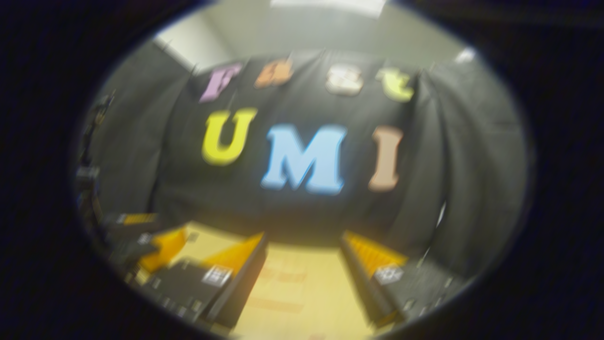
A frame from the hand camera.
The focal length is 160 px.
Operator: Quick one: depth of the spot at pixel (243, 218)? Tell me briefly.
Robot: Roughly 0.676 m from the viewpoint.
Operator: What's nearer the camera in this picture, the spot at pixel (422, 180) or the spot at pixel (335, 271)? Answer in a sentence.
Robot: That would be the spot at pixel (335, 271).
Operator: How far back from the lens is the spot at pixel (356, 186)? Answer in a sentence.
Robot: The depth is 0.629 m.
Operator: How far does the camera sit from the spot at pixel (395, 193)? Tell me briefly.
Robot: About 0.622 m.
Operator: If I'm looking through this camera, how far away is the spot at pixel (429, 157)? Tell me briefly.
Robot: Estimated at 0.571 m.
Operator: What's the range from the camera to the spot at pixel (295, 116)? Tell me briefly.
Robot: Estimated at 0.657 m.
